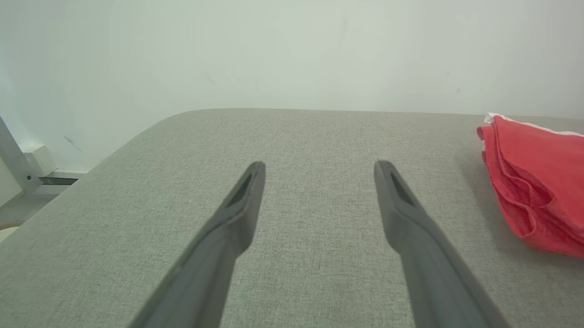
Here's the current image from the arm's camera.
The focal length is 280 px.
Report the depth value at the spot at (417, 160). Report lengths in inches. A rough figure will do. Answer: About 12 inches.
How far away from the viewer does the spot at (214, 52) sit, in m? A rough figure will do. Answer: About 0.64 meters.
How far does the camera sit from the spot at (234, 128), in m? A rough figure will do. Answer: About 0.44 meters.
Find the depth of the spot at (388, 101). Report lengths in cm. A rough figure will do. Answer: About 64 centimeters.
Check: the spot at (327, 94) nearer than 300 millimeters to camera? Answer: No.
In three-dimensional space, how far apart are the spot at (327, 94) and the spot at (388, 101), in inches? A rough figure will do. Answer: About 6 inches.
